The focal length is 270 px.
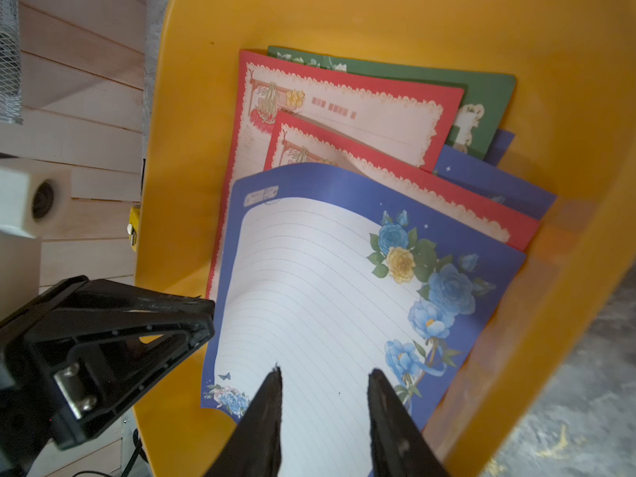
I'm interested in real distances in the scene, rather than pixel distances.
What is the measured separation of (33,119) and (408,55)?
0.520 m

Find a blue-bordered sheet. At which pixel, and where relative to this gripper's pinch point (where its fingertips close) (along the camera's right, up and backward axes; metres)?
[324,289], offset (0.000, 0.019, -0.072)

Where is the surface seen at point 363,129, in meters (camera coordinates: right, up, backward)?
(0.025, 0.057, -0.147)

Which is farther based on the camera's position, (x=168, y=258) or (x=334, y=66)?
(x=168, y=258)

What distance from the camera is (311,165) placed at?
0.162m

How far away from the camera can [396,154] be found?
0.444ft

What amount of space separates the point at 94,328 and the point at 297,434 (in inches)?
5.55

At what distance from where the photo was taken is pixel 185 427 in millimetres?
282

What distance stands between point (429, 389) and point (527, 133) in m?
0.120

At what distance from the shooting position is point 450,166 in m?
0.119

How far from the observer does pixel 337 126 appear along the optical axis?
160 millimetres

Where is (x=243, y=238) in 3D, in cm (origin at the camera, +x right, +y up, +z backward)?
(-5.3, 0.0, -19.4)

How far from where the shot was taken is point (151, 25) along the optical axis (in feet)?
1.235

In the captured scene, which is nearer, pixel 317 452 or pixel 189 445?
pixel 317 452

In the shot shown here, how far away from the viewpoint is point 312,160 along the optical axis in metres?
0.173

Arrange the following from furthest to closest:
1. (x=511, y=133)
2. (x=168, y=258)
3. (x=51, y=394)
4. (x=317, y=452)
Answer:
(x=168, y=258)
(x=317, y=452)
(x=51, y=394)
(x=511, y=133)

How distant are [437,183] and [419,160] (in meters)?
0.014

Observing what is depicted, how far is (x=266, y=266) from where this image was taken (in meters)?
0.186
